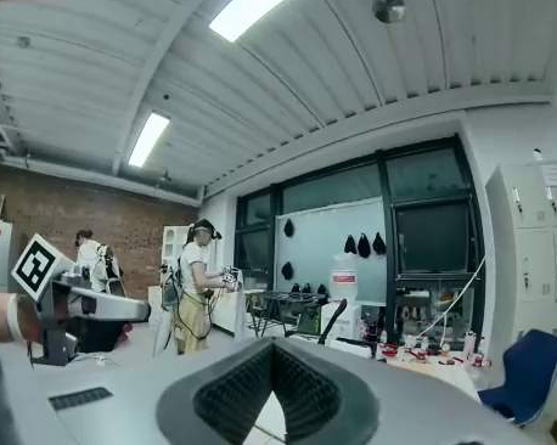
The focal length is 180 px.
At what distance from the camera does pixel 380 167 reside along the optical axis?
6.945ft

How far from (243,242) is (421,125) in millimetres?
3323

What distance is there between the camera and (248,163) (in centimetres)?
318.7

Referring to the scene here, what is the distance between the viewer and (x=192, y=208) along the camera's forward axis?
4.16 m

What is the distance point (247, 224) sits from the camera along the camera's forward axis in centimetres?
369.1

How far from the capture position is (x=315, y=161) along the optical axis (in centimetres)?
250.4

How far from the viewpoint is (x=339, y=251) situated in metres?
2.28

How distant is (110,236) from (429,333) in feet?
17.07

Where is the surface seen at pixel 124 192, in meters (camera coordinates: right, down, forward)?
(-3.106, -0.700, 3.117)

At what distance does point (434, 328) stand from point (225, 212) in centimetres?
378.9

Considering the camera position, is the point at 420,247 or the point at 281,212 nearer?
the point at 420,247

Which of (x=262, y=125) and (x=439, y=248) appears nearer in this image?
(x=439, y=248)

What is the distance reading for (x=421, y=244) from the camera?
1.73 meters

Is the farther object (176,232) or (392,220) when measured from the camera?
(176,232)

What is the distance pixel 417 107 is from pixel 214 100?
7.258ft

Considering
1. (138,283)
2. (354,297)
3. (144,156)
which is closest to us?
(354,297)

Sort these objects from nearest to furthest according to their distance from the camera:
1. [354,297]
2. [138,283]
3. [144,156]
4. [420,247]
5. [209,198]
[354,297] → [420,247] → [144,156] → [138,283] → [209,198]

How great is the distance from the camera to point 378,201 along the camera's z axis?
2091 millimetres

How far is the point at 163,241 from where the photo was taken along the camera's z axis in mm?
3301

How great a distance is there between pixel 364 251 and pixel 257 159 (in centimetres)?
218.5

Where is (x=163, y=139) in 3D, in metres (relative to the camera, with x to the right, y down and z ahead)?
(-1.674, -1.275, 2.395)

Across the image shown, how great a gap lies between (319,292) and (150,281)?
3293 mm

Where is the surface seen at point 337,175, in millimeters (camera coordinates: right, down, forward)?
(847, -689, 2600)
